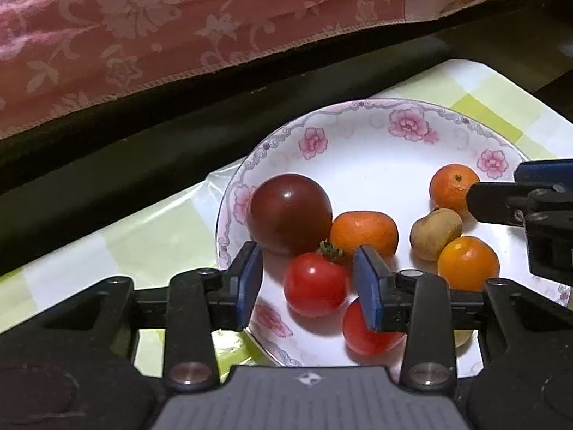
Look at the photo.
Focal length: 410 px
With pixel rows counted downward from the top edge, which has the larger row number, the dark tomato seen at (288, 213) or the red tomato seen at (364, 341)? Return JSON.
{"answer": "the red tomato"}
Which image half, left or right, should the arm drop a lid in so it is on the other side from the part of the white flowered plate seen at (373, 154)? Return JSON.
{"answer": "left"}
